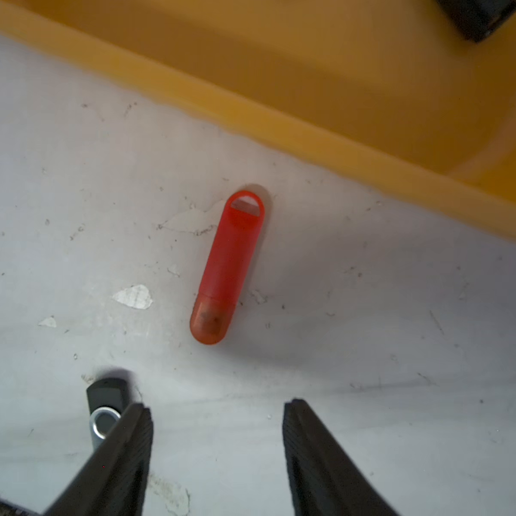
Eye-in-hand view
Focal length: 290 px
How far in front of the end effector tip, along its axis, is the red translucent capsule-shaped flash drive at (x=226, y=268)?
Around 0.044 m to go.
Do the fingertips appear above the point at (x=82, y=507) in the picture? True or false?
True.
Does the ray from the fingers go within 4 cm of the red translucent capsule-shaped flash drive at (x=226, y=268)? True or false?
true
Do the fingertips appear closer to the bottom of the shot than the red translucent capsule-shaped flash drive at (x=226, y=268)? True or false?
True.
